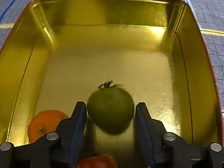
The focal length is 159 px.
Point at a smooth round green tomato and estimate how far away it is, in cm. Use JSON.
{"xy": [110, 111], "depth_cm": 10.5}
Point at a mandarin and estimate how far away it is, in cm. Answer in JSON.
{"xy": [43, 124], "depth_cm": 10.3}
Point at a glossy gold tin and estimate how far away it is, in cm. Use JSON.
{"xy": [62, 14], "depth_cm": 17.4}
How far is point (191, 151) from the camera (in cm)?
6.7
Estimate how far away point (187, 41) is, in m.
0.146
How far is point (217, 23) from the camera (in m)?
0.193
